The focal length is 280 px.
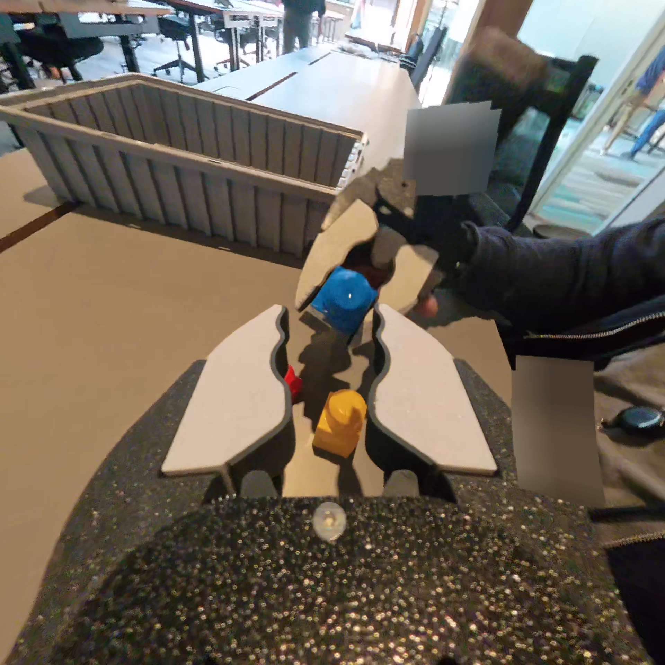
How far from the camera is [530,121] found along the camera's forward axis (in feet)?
2.714

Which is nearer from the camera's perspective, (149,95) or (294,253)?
(294,253)

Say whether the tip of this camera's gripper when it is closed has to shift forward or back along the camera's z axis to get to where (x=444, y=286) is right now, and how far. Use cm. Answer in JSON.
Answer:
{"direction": "forward", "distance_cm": 24.8}

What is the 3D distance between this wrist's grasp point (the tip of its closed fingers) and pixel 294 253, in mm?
272

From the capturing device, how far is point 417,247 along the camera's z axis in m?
0.198

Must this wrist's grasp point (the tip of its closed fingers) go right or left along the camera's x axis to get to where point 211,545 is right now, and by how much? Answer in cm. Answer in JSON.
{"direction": "left", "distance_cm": 1.9}

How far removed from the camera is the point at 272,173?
54.4cm

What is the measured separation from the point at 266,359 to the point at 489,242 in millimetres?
321

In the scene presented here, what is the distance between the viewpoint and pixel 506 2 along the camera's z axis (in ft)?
3.516

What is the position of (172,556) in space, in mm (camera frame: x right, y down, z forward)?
(-26, 36, 45)

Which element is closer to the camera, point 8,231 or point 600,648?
point 600,648

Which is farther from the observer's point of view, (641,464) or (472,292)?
(472,292)

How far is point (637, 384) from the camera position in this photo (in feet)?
0.840

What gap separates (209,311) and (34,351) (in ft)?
0.471

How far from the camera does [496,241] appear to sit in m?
0.321

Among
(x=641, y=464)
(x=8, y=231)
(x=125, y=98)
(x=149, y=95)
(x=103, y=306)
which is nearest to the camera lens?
(x=641, y=464)

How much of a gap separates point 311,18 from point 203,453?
16.652 ft

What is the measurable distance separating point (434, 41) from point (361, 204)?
2.222 metres

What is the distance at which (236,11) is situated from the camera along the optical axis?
2.978m

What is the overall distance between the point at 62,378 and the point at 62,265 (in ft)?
0.510

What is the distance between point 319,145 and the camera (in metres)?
0.494

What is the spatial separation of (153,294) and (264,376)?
28.5cm

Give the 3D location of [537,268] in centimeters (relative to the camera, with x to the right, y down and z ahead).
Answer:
(24.3, -7.5, 33.1)

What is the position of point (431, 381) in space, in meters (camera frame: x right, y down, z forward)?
(0.029, 0.015, 0.083)

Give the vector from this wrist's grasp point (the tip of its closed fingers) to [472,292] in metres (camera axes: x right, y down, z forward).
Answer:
(0.177, -0.039, 0.209)

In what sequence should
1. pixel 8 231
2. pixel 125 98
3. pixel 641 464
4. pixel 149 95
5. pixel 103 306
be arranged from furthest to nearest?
1. pixel 149 95
2. pixel 125 98
3. pixel 8 231
4. pixel 103 306
5. pixel 641 464

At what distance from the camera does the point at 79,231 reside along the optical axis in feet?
1.142
